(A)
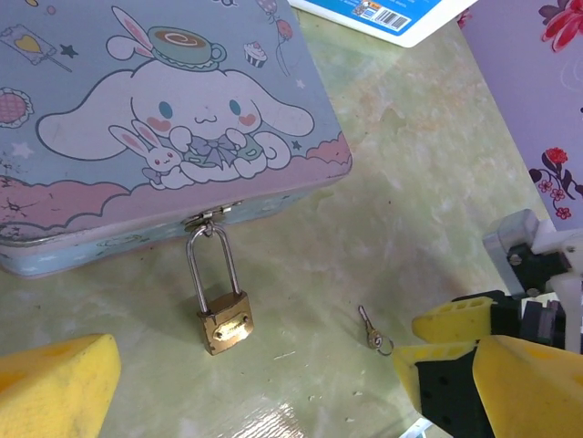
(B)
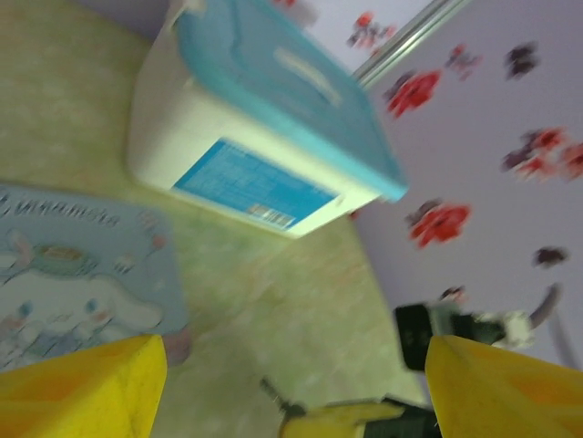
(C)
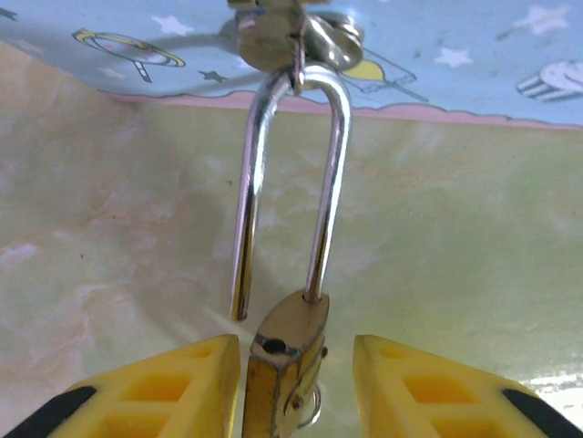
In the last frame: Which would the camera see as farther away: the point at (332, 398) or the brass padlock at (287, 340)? The point at (332, 398) is more distant.
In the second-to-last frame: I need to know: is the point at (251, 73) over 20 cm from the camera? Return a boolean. true
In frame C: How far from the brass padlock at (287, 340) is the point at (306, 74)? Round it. My estimate is 5 cm.
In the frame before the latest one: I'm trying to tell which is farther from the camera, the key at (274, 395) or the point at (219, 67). The key at (274, 395) is the more distant one.
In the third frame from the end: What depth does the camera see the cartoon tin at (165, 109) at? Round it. That's 15 cm.
